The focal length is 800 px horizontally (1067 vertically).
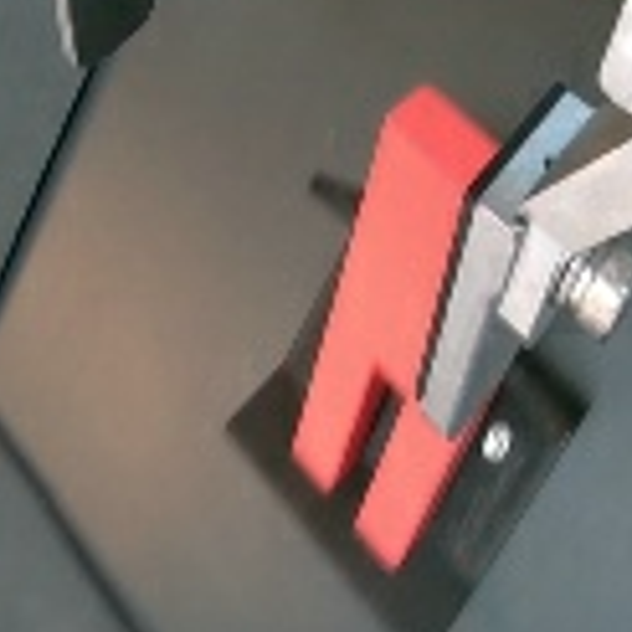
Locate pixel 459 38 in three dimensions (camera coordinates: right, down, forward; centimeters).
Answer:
(6.4, -9.4, 37.3)

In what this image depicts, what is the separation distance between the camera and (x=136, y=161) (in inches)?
17.30

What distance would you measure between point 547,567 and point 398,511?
0.072 m

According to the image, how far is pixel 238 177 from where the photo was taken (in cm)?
41.5

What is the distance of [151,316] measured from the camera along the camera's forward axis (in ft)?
1.432

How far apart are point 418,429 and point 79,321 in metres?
0.229

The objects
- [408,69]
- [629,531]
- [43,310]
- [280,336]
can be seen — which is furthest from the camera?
[43,310]

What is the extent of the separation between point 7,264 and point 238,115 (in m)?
0.170

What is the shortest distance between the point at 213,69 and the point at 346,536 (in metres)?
0.194

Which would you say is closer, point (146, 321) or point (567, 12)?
point (567, 12)

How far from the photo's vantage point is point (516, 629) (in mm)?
365

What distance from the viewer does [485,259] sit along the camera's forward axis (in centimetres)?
11.6

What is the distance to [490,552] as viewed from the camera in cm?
36.2

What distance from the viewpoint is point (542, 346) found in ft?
1.185

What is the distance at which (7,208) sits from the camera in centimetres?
45.7

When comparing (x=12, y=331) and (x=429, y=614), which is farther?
(x=12, y=331)

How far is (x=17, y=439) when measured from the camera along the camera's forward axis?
47.4 centimetres

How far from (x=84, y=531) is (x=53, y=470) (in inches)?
1.35

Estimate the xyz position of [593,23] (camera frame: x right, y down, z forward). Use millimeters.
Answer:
(115, -92, 352)

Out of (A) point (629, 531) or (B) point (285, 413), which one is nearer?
(A) point (629, 531)

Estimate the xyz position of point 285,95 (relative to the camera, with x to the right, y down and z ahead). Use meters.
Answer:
(-0.016, -0.083, 0.405)

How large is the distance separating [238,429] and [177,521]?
0.081 meters

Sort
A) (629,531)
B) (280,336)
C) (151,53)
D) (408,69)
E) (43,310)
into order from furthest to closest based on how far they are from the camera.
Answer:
1. (43,310)
2. (151,53)
3. (280,336)
4. (408,69)
5. (629,531)
